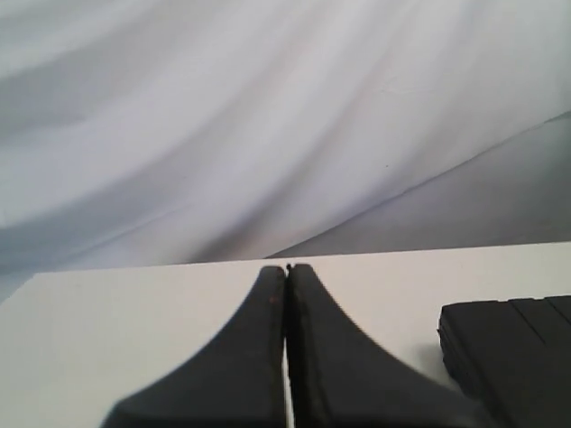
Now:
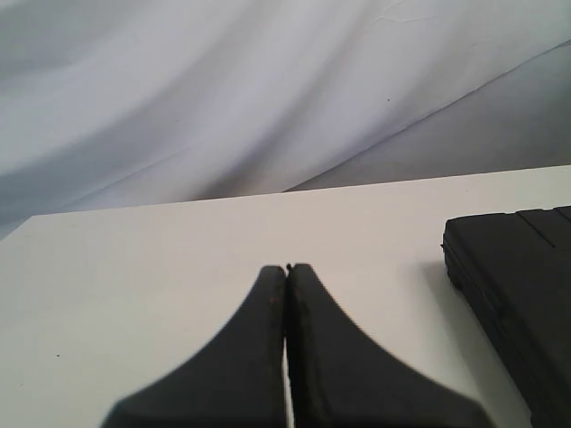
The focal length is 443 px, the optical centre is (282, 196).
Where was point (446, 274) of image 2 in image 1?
[442, 361]
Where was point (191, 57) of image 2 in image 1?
[198, 120]
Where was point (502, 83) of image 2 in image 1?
[497, 153]
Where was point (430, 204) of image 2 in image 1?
[427, 279]
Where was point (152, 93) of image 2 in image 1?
[159, 152]
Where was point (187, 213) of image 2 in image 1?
[187, 278]
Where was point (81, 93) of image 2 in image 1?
[90, 150]
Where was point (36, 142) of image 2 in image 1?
[43, 196]
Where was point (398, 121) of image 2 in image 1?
[396, 186]
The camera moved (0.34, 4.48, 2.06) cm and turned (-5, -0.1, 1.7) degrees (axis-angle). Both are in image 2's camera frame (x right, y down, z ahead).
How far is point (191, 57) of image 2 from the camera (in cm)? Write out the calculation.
Same point in image 1: (198, 120)
Lens distortion: small
Corrected for the turn = (198, 120) rotated by (5, 0.1, -1.7) degrees = (194, 82)
Shift in y = 82 − 57 = 25 px
Pixels from centre = 82 − 196 = -114 px
Depth = (focal length × move down − pixels from centre × move ahead) / shift = (443 × 4.48 − (-114) × 2.06) / 25 = (1984.64 − (-234.84)) / 25 = 2219.48 / 25 = 88.8 cm
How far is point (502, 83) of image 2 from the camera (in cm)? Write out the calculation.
Same point in image 1: (497, 153)
Lens distortion: small
Corrected for the turn = (497, 153) rotated by (5, 0.1, -1.7) degrees = (499, 107)
Shift in y = 107 − 83 = 24 px
Pixels from centre = 107 − 196 = -89 px
Depth = (focal length × move down − pixels from centre × move ahead) / shift = (443 × 4.48 − (-89) × 2.06) / 24 = (1984.64 − (-183.34)) / 24 = 2167.98 / 24 = 90.3 cm
